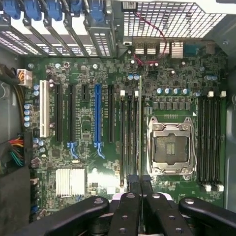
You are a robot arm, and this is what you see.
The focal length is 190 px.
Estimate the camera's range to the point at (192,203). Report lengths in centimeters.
9.5 cm

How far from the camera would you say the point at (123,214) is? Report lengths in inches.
3.4 in

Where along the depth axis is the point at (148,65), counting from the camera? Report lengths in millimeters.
303 mm

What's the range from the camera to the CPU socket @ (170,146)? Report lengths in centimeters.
30.3 cm

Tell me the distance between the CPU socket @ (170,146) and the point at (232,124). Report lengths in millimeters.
103 mm

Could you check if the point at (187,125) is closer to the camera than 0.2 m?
No

